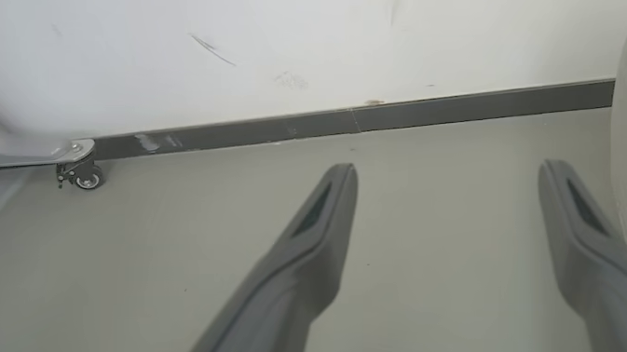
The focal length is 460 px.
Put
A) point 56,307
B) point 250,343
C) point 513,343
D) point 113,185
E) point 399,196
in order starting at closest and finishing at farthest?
point 250,343 → point 513,343 → point 399,196 → point 56,307 → point 113,185

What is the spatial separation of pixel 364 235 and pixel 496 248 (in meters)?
0.159

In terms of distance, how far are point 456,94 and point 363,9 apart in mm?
170

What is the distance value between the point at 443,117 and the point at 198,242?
0.373m

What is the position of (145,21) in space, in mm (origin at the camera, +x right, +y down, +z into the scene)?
(-211, -200, 645)

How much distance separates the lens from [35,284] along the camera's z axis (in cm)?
71.9

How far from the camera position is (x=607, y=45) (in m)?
0.487

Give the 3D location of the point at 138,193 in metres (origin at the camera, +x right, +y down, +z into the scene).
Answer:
(-0.262, 0.025, 0.784)

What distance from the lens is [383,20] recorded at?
0.548 meters

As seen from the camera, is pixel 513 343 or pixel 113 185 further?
pixel 113 185

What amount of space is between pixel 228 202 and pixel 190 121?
162 mm

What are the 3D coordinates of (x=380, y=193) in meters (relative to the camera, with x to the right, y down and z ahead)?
(0.087, 0.022, 0.598)

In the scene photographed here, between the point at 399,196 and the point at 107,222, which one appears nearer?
the point at 399,196

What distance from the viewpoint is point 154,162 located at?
2.721 ft

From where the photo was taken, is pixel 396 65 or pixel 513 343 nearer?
pixel 513 343

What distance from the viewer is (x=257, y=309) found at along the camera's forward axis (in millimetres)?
77

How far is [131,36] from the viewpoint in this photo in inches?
26.42

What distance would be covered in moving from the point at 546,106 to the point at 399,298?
33.1 centimetres

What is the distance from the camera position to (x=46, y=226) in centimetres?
80.7

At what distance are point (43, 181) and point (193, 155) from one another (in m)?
0.291

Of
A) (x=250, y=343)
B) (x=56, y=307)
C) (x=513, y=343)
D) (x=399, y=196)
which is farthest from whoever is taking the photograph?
(x=56, y=307)

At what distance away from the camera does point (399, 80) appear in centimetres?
61.0

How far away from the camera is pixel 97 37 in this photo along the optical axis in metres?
0.687
